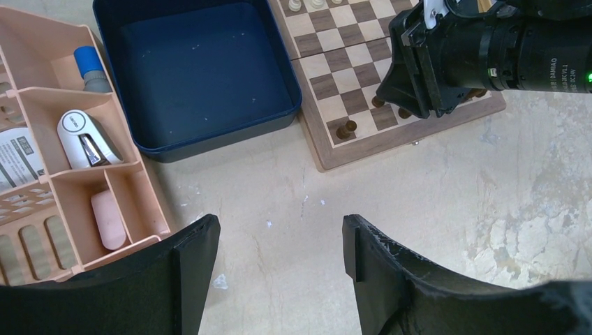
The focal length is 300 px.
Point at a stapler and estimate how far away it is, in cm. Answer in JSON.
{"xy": [89, 148], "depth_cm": 29.0}
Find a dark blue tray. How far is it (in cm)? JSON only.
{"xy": [208, 90], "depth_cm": 37.2}
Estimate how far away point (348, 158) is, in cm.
36.6
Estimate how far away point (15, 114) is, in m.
0.284
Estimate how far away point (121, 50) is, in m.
0.352
